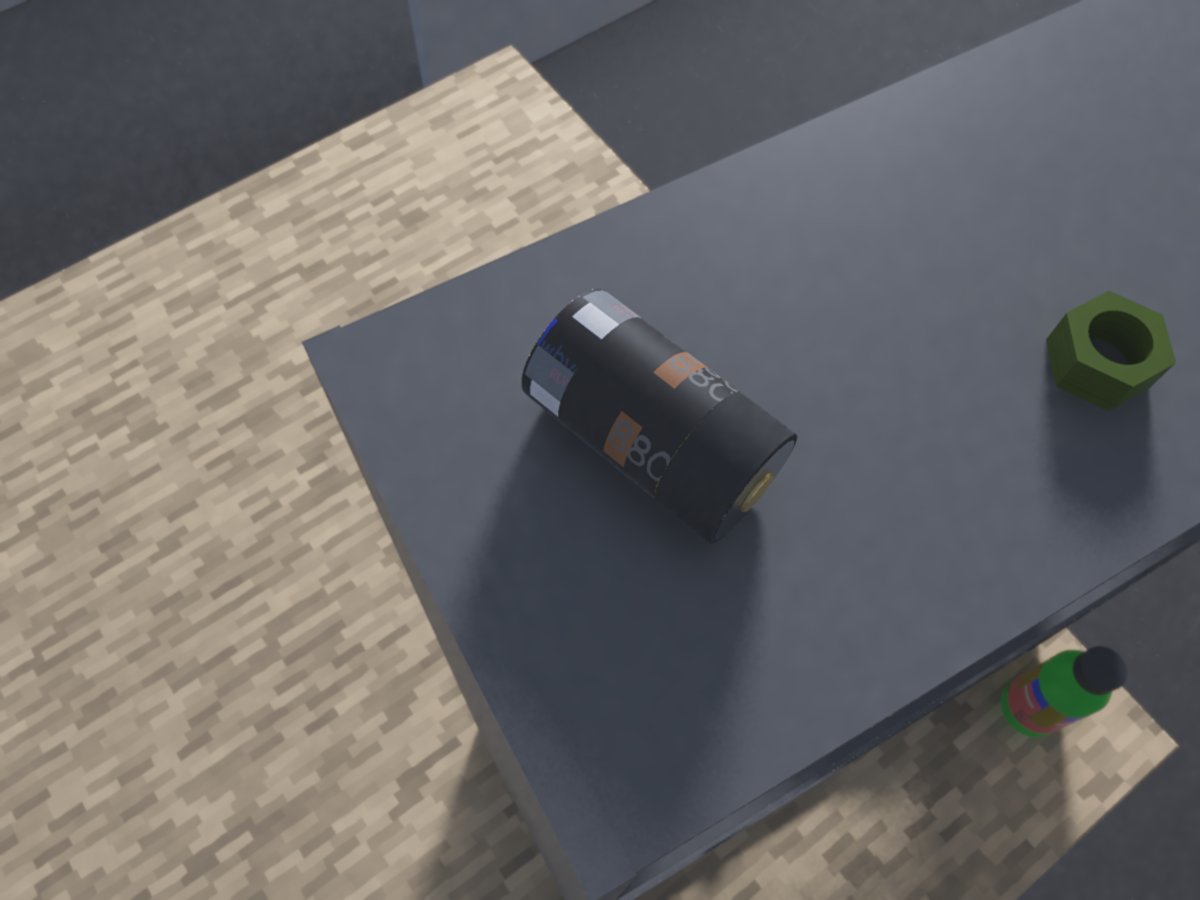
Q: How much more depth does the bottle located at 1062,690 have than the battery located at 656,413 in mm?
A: 459
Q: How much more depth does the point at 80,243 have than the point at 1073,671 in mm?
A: 1195
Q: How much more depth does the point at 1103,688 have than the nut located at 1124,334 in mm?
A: 389
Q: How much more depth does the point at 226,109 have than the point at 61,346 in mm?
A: 1125
